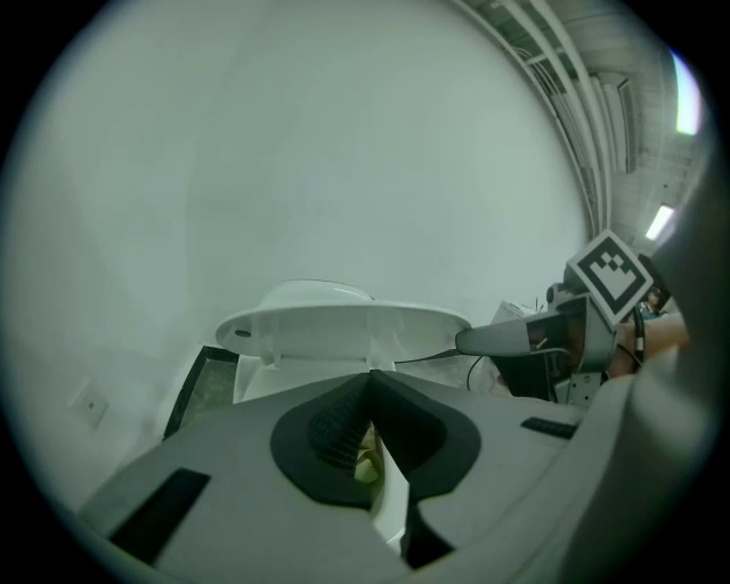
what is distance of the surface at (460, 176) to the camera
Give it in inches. ~25.8in
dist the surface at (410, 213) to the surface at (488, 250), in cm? ~60.9cm
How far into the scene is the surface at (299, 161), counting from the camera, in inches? ~19.0in
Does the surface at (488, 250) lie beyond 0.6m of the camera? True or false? true
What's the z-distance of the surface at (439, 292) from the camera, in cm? ~91.3cm
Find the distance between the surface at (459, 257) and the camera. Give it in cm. ~84.9cm
